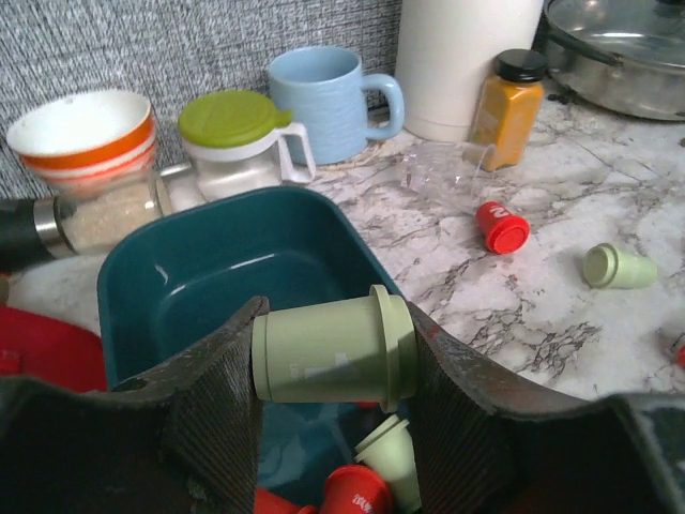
If the camera pans left, will the basket at (214,278) drift toward the middle of the frame?
=> yes
Should the camera swing right or left to bring the basket at (214,278) toward the centre of the view?
=> left
